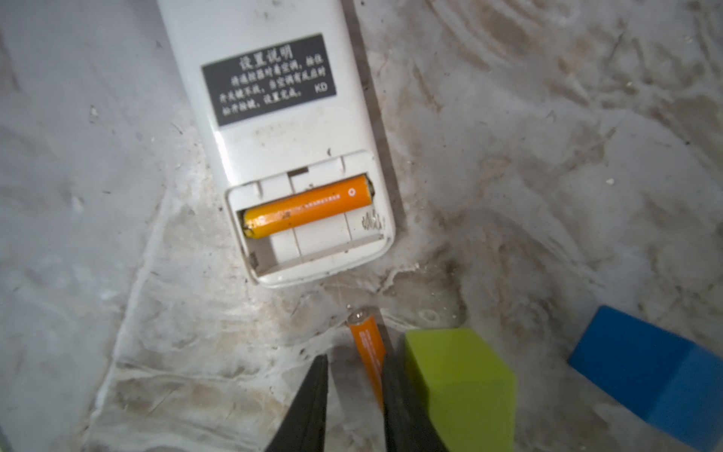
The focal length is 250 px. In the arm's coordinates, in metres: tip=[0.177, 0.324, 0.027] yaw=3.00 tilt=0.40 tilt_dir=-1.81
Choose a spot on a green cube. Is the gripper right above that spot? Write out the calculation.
Green cube: at (458, 391)
Going straight down, the gripper lands at: (351, 349)
Gap right in the image ≈ 0.032 m
Gap up in the image ≈ 0.004 m
Image right, in the arm's axes = (cos(yaw), sin(yaw)) = (cos(3.00), sin(3.00)) = (-0.990, 0.141)
Image up, in the arm's axes = (-sin(yaw), cos(yaw)) = (-0.141, -0.990)
Move = gap right × image right + gap up × image up = 0.032 × (-0.990, 0.141) + 0.004 × (-0.141, -0.990) = (-0.032, 0.001) m
Target = tip + move = (0.177, 0.324) + (-0.032, 0.001) = (0.145, 0.325) m
Distance to move = √((-0.032)² + 0.001²) = 0.032 m
Lined up (within 0.02 m)? 0.032 ≥ 0.02, so no
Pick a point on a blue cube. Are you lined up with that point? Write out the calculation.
Blue cube: at (645, 376)
Going straight down, the gripper lands at: (351, 349)
Gap right in the image ≈ 0.102 m
Gap up in the image ≈ -0.001 m
Image right, in the arm's axes = (cos(yaw), sin(yaw)) = (cos(3.00), sin(3.00)) = (-0.990, 0.141)
Image up, in the arm's axes = (-sin(yaw), cos(yaw)) = (-0.141, -0.990)
Move = gap right × image right + gap up × image up = 0.102 × (-0.990, 0.141) + (-0.001) × (-0.141, -0.990) = (-0.101, 0.015) m
Target = tip + move = (0.177, 0.324) + (-0.101, 0.015) = (0.076, 0.339) m
Distance to move = √((-0.101)² + 0.015²) = 0.102 m
Lined up (within 0.02 m)? 0.102 ≥ 0.02, so no
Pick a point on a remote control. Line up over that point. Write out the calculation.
Remote control: at (274, 129)
Going straight down, the gripper lands at: (351, 349)
Gap right in the image ≈ -0.023 m
Gap up in the image ≈ 0.078 m
Image right, in the arm's axes = (cos(yaw), sin(yaw)) = (cos(3.00), sin(3.00)) = (-0.990, 0.141)
Image up, in the arm's axes = (-sin(yaw), cos(yaw)) = (-0.141, -0.990)
Move = gap right × image right + gap up × image up = -0.023 × (-0.990, 0.141) + 0.078 × (-0.141, -0.990) = (0.012, -0.080) m
Target = tip + move = (0.177, 0.324) + (0.012, -0.080) = (0.189, 0.244) m
Distance to move = √(0.012² + (-0.080)²) = 0.081 m
Lined up before moving (within 0.02 m)? 0.081 ≥ 0.02, so no
